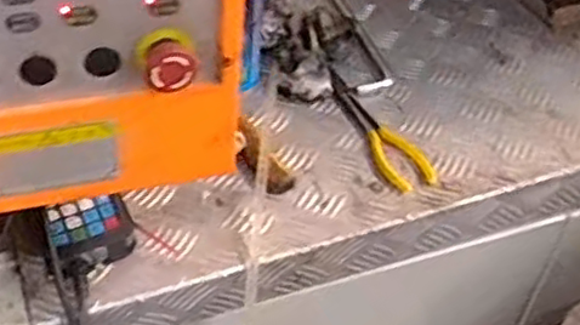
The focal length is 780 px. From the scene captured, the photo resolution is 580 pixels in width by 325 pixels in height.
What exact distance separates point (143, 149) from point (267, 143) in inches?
12.26

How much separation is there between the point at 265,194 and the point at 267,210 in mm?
17

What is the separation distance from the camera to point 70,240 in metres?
0.750

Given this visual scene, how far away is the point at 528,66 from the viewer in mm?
1060

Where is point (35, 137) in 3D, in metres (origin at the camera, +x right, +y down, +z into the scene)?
(-0.185, -0.018, 0.558)

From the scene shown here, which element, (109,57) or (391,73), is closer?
(109,57)

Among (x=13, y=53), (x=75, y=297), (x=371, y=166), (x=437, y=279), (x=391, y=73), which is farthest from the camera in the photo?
(x=437, y=279)

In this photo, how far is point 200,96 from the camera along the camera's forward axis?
0.584m

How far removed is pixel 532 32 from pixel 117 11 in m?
0.774

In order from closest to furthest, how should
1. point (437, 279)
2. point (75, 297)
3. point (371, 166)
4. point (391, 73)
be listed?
point (75, 297) → point (371, 166) → point (391, 73) → point (437, 279)

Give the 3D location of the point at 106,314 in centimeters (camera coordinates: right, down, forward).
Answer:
(-17.6, 14.6, 74.8)

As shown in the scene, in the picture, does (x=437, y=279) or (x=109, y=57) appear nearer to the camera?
(x=109, y=57)

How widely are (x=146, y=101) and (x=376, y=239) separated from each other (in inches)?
15.35

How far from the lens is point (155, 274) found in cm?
77.8

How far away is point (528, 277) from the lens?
114.7 centimetres

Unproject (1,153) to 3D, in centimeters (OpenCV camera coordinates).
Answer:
(-21.0, -0.6, 55.7)

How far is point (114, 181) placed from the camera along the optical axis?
606mm

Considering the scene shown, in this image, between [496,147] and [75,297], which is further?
[496,147]

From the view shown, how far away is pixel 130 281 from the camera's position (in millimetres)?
765

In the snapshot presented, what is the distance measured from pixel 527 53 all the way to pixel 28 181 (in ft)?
2.429

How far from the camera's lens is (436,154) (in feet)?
3.033

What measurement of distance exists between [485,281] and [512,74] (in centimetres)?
31.9

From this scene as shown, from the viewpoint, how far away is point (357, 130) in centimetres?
94.1
